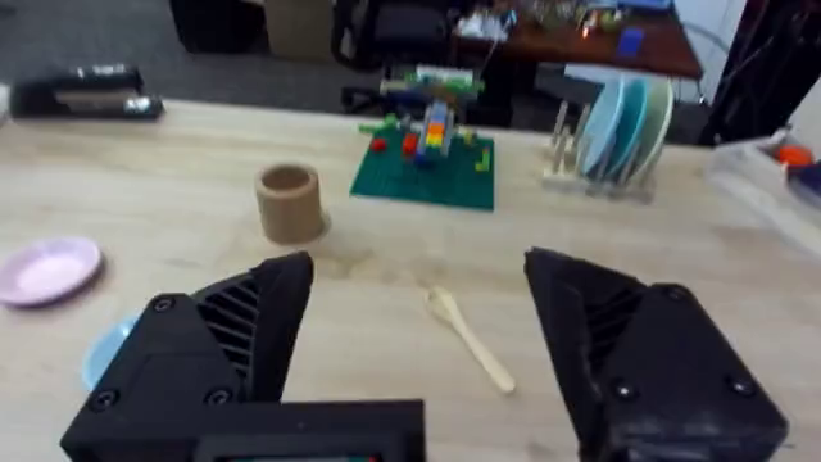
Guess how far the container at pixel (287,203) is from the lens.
423 mm

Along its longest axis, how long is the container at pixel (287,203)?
80 mm

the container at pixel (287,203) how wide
56 mm

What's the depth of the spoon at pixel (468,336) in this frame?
376 mm

